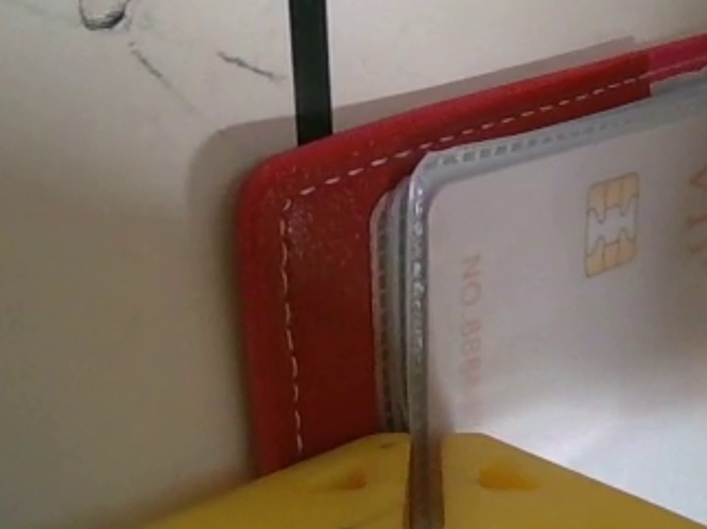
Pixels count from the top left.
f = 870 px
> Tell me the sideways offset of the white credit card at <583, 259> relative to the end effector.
19 mm right
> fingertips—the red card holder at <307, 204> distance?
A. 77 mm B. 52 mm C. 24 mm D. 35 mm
D
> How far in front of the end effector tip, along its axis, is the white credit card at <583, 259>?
16 mm
